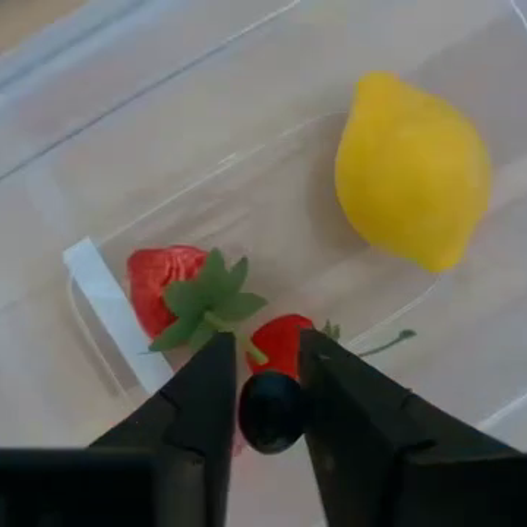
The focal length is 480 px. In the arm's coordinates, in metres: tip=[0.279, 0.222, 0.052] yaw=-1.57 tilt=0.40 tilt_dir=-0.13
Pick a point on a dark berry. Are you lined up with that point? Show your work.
Dark berry: pixel (271, 413)
Going straight down, the gripper lands at: (230, 330)
Error right in the image ≈ 0.001 m
Error up in the image ≈ -0.009 m
Image right, in the arm's axes = (cos(yaw), sin(yaw)) = (cos(-1.57), sin(-1.57)) = (0.001, -1.000)
Image up, in the arm's axes = (-sin(yaw), cos(yaw)) = (1.000, 0.001)
Move = error right * image right + error up * image up = 0.001 * (0.001, -1.000) + (-0.009) * (1.000, 0.001) = (-0.009, -0.001) m
Goal = tip + move = (0.279, 0.222) + (-0.009, -0.001) = (0.270, 0.221) m
Distance to move = sqrt((-0.009)^2 + (-0.001)^2) = 0.009 m
Lined up (within 0.02 m)? 0.009 < 0.02, so yes
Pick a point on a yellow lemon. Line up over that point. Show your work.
Yellow lemon: pixel (412, 167)
Going straight down, the gripper lands at: (230, 330)
Error right in the image ≈ 0.052 m
Error up in the image ≈ 0.050 m
Image right, in the arm's axes = (cos(yaw), sin(yaw)) = (cos(-1.57), sin(-1.57)) = (0.001, -1.000)
Image up, in the arm's axes = (-sin(yaw), cos(yaw)) = (1.000, 0.001)
Move = error right * image right + error up * image up = 0.052 * (0.001, -1.000) + 0.050 * (1.000, 0.001) = (0.050, -0.052) m
Goal = tip + move = (0.279, 0.222) + (0.050, -0.052) = (0.329, 0.170) m
Distance to move = sqrt(0.050^2 + (-0.052)^2) = 0.072 m
Lined up to begin with (within 0.02 m)? 0.072 >= 0.02, so no
